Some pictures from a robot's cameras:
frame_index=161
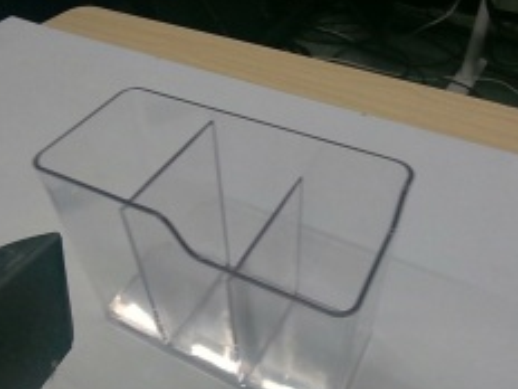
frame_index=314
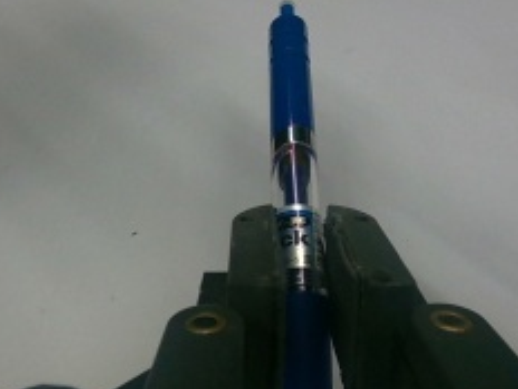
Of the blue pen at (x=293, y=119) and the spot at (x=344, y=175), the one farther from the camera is the spot at (x=344, y=175).
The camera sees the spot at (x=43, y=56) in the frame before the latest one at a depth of 463 mm.
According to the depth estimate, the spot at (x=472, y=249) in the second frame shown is 142 mm from the camera.
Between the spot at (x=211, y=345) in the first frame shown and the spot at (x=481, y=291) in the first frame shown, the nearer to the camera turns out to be the spot at (x=211, y=345) in the first frame shown.
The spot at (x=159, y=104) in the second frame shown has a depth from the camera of 196 mm.
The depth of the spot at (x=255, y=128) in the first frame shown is 196 mm.
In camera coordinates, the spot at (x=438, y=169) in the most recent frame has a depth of 160 mm.
